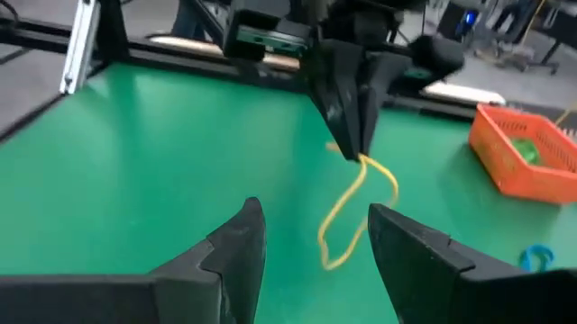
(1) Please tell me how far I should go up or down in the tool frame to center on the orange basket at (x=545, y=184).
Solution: down 9.2 centimeters
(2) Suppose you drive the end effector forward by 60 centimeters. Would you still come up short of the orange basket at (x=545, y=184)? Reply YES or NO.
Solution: NO
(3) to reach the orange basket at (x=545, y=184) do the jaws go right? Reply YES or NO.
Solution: YES
